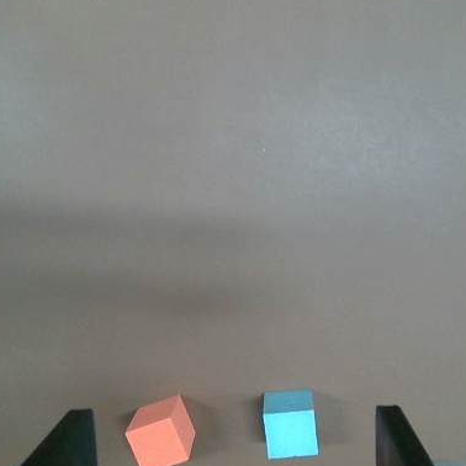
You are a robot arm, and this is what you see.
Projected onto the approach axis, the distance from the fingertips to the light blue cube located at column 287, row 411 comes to 0.390 metres.
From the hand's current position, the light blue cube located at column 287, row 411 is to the right.
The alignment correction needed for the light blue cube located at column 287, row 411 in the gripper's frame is 0.038 metres right and 0.193 metres down.
